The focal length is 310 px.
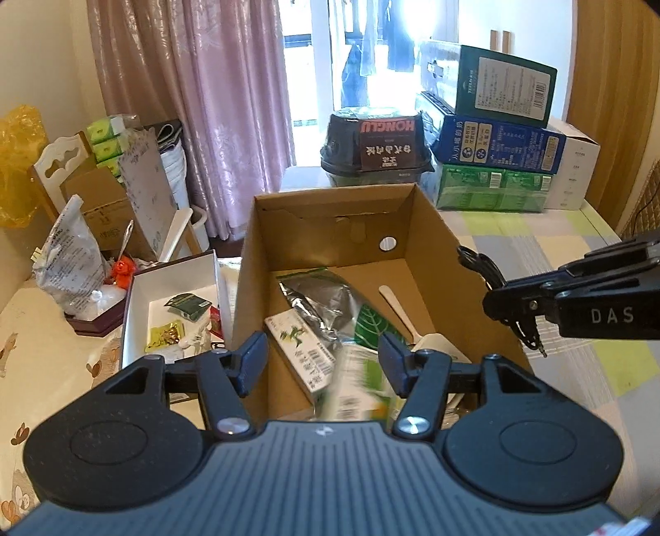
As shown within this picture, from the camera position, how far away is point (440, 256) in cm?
32.8

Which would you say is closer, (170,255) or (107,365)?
(107,365)

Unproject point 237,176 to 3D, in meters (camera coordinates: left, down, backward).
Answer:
(0.469, -0.468, -1.576)

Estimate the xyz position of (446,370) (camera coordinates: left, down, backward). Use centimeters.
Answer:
(-3.7, 3.3, -8.4)

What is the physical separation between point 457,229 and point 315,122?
1.344 meters

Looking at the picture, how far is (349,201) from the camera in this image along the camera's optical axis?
0.380 metres

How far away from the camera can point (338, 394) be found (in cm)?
24.6

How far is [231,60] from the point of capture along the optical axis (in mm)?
1182

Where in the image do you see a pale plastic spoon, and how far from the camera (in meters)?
(397, 307), 0.384 meters

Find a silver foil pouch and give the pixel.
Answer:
[318,301]

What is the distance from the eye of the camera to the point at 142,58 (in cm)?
109.9

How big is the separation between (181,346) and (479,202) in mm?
717

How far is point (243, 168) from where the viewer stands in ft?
5.135

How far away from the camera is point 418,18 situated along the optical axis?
145.1 cm

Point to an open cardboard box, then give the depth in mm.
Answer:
(330, 231), 410 mm

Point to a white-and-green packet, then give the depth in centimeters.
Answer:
(301, 351), 30.2 centimeters

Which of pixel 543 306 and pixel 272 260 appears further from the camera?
pixel 272 260

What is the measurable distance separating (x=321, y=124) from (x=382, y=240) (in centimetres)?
137.7

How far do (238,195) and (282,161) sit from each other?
0.317 meters

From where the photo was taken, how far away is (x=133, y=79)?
117.7 cm

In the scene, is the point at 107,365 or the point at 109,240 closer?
the point at 107,365
